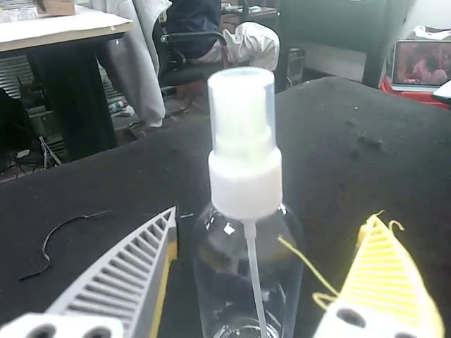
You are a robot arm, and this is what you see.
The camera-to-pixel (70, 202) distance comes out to 28.1 cm.
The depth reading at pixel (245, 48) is 188.1 cm.
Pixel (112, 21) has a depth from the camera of 133.3 cm.
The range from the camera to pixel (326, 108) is 43.3 cm.
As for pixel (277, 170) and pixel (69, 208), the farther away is pixel (69, 208).
